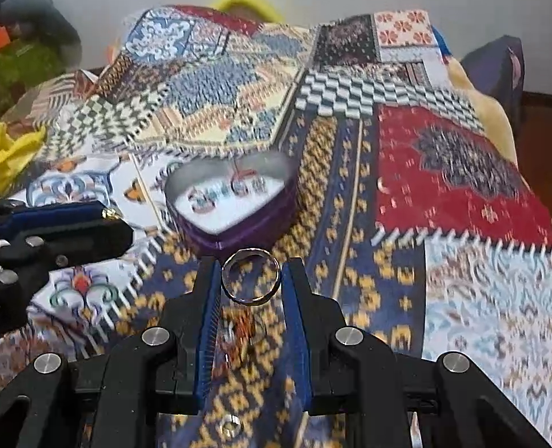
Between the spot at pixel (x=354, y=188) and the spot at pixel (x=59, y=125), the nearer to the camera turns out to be the spot at pixel (x=354, y=188).
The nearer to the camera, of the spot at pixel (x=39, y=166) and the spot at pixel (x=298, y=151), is the spot at pixel (x=298, y=151).
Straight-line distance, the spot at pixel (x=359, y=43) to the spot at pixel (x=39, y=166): 642 millimetres.
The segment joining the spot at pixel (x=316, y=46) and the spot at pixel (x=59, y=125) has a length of 622 millimetres.
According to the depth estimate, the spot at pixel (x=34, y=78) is 1330 millimetres from the camera.
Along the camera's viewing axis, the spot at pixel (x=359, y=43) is 657 millimetres out.
